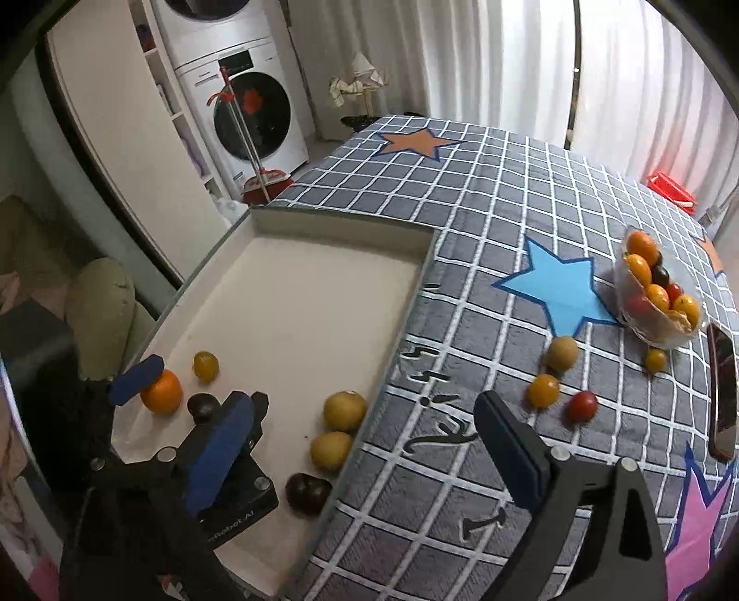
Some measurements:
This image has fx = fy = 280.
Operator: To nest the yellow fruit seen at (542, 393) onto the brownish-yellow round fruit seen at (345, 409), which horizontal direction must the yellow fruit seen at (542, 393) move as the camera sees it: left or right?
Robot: Left.
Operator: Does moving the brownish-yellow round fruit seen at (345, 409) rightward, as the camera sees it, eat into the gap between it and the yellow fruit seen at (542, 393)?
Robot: Yes.
